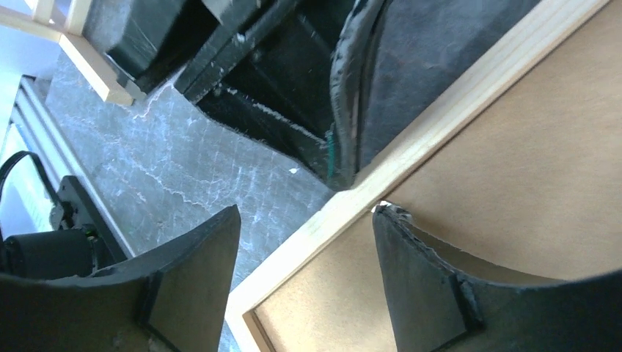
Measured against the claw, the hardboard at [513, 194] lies right.
